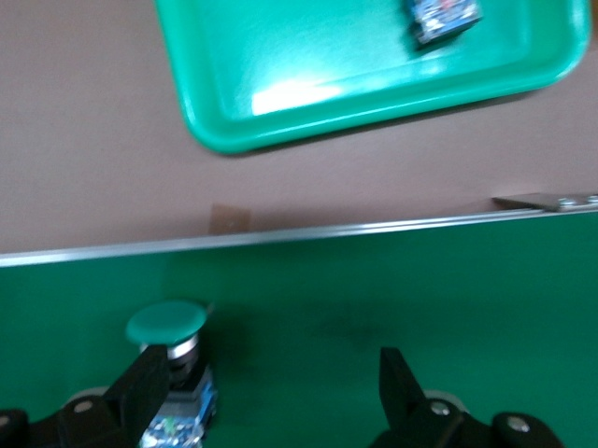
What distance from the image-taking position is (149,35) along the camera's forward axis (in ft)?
0.809

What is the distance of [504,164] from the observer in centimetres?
25.3

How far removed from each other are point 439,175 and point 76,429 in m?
0.243

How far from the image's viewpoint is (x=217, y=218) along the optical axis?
0.267 meters

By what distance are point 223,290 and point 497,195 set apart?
200 mm

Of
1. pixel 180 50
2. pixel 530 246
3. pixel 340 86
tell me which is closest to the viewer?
pixel 530 246

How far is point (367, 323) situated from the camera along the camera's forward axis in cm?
20.2

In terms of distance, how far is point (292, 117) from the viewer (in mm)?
241

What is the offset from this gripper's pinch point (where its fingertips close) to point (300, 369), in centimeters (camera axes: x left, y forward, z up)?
(-1.0, 4.3, -2.3)

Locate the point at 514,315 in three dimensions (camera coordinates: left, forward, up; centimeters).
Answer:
(-11.8, 19.9, -5.0)

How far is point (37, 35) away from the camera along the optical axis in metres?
0.249

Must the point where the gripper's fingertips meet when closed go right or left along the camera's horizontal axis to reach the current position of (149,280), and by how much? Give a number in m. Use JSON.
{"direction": "left", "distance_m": 0.074}

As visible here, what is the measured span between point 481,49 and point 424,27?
0.052 metres

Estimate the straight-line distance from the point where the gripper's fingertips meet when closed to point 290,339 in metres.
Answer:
0.041

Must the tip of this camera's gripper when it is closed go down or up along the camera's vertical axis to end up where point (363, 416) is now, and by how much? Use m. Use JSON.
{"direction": "down", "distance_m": 0.052}

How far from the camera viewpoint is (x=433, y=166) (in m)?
0.255

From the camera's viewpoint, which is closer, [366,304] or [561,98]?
[366,304]

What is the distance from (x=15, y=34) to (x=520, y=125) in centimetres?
35.6

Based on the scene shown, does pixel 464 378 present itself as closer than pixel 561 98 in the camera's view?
Yes

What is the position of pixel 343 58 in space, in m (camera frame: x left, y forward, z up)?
(-0.028, 0.243, 0.113)

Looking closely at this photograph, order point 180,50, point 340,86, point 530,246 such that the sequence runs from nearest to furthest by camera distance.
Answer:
1. point 530,246
2. point 180,50
3. point 340,86

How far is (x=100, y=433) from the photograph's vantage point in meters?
0.093

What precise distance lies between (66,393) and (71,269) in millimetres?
78

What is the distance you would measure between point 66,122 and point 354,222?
221 millimetres

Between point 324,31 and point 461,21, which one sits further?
point 324,31

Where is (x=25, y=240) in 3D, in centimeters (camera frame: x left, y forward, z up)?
(21.2, 27.5, -1.1)

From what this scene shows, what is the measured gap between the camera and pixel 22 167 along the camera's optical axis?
0.871ft
